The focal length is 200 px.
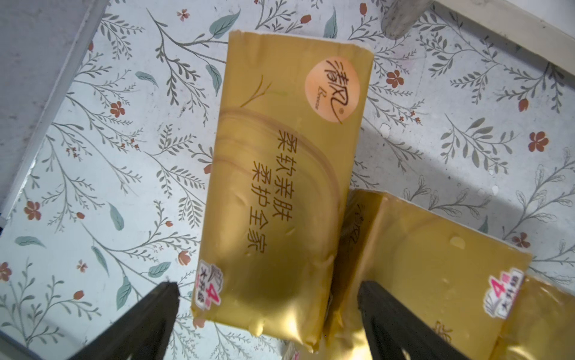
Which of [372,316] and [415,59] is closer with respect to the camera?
[372,316]

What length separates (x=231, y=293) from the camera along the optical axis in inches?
3.70

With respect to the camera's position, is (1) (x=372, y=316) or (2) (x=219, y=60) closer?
(1) (x=372, y=316)

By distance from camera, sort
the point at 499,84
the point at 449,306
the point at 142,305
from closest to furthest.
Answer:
the point at 142,305
the point at 449,306
the point at 499,84

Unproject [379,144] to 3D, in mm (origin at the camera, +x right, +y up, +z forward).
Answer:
(92, 27, 173)

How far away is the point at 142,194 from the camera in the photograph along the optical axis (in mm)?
186

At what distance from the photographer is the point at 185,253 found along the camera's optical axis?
0.602 ft

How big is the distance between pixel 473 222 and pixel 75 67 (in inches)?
14.96

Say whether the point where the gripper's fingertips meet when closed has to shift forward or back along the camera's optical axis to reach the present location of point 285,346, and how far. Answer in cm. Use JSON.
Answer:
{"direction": "forward", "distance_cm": 8.2}

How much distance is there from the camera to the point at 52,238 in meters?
0.191

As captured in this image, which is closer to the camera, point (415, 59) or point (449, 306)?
point (449, 306)

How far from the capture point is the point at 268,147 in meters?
0.093

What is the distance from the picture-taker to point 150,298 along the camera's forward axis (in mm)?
78

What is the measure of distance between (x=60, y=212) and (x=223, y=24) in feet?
0.739

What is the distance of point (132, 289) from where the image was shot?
0.611 feet

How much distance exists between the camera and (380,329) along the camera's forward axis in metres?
0.083

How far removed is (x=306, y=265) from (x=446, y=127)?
172 millimetres

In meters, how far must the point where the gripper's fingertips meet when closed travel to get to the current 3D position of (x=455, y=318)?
0.091

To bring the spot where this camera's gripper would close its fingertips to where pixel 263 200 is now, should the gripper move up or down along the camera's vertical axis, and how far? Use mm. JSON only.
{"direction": "up", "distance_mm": 41}

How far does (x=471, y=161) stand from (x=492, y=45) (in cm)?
9.2

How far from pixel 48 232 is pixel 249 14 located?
26.8 cm

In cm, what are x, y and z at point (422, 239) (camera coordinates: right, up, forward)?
(7.4, -2.9, 10.0)

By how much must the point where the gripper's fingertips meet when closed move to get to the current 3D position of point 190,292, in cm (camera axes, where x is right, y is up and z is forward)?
(-7.6, -4.7, 8.8)

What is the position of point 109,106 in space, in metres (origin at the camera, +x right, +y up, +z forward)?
(-0.153, 0.062, 0.188)

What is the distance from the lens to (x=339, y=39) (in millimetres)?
176

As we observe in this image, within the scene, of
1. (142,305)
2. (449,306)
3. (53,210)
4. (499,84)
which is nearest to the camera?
(142,305)

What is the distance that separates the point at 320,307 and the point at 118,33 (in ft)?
0.868
